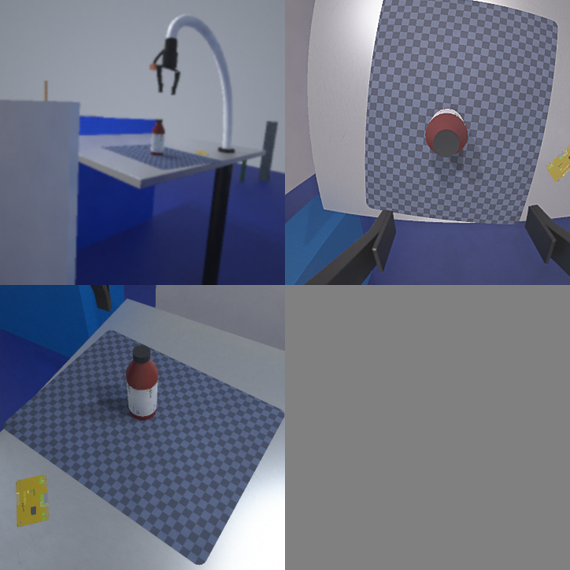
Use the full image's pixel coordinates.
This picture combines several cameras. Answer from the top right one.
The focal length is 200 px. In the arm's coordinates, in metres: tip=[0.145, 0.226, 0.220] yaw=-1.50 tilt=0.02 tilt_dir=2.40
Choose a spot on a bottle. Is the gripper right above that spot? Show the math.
Bottle: at (446, 137)
Going straight down, the gripper lands at: (455, 152)
Error right in the image ≈ -0.010 m
Error up in the image ≈ 0.030 m
Image right, in the arm's axes = (cos(yaw), sin(yaw)) = (cos(-1.50), sin(-1.50)) = (0.071, -0.997)
Image up, in the arm's axes = (-sin(yaw), cos(yaw)) = (0.997, 0.071)
Move = error right × image right + error up × image up = -0.010 × (0.071, -0.997) + 0.030 × (0.997, 0.071) = (0.029, 0.012) m
Target = tip + move = (0.145, 0.226) + (0.029, 0.012) = (0.174, 0.238) m
Length of the move = √(0.029² + 0.012²) = 0.031 m
Lined up (within 0.02 m)? 0.031 ≥ 0.02, so no
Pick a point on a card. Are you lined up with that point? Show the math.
Card: at (564, 162)
Going straight down, the gripper lands at: (455, 152)
Error right in the image ≈ 0.247 m
Error up in the image ≈ -0.066 m
Image right, in the arm's axes = (cos(yaw), sin(yaw)) = (cos(-1.50), sin(-1.50)) = (0.071, -0.997)
Image up, in the arm's axes = (-sin(yaw), cos(yaw)) = (0.997, 0.071)
Move = error right × image right + error up × image up = 0.247 × (0.071, -0.997) + (-0.066) × (0.997, 0.071) = (-0.048, -0.251) m
Target = tip + move = (0.145, 0.226) + (-0.048, -0.251) = (0.097, -0.025) m
Length of the move = √((-0.048)² + (-0.251)²) = 0.256 m
Lined up (within 0.02 m)? 0.256 ≥ 0.02, so no
